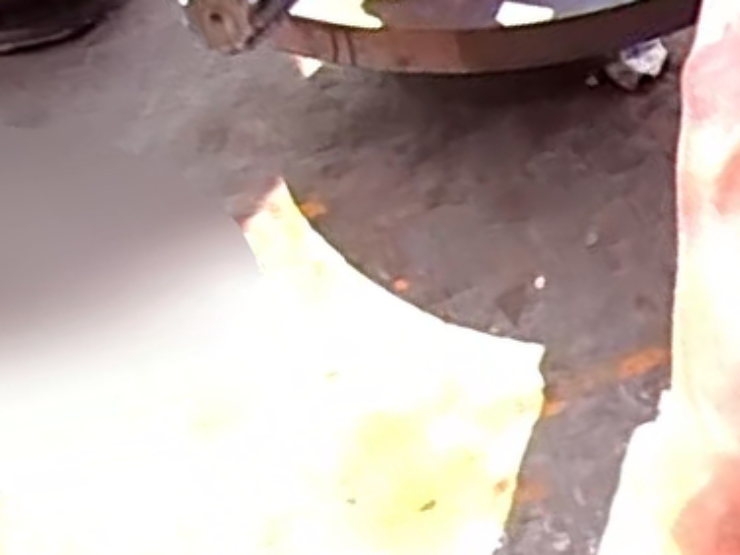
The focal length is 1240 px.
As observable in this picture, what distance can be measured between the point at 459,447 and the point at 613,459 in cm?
6.5

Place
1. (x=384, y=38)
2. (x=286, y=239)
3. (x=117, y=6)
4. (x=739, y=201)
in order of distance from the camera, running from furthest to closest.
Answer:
(x=117, y=6) > (x=286, y=239) > (x=384, y=38) > (x=739, y=201)

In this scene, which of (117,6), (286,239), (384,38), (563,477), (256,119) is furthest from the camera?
(117,6)

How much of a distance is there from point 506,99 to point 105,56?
28.6 cm

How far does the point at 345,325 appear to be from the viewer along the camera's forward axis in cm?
59.5

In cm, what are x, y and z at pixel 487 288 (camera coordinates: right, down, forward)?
(5.7, 0.5, 60.6)

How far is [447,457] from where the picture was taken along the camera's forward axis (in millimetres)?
533

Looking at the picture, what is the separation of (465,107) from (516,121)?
0.032m

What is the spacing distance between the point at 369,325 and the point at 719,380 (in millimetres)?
306

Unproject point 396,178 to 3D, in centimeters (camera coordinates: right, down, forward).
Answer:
(1.5, -5.5, 68.8)

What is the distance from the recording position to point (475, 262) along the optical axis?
62.3cm

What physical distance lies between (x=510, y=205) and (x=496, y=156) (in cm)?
4.5

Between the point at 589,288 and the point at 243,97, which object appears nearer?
the point at 589,288

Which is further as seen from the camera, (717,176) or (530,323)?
(530,323)

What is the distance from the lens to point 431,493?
52.0cm

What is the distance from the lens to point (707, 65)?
326 millimetres

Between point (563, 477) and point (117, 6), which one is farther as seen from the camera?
point (117, 6)

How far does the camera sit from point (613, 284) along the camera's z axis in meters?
0.598

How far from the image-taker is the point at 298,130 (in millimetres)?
736

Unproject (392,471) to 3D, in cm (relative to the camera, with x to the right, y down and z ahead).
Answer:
(1.0, 8.2, 53.1)

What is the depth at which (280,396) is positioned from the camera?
57.1 cm

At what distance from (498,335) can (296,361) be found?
0.095 m

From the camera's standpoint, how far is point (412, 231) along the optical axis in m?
0.650
